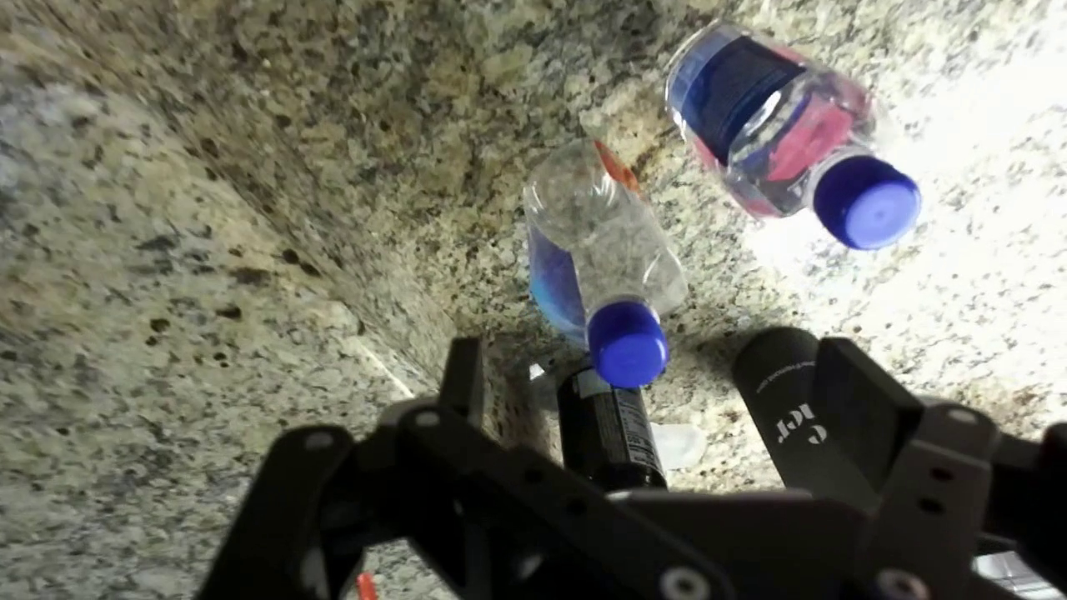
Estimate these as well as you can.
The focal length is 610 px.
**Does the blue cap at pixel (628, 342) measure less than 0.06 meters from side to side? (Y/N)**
Y

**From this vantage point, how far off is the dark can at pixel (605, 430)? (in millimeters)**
about 405 millimeters

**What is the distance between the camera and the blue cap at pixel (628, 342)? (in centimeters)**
about 23.4 centimeters

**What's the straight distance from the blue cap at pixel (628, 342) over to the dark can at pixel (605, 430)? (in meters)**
about 0.185 meters

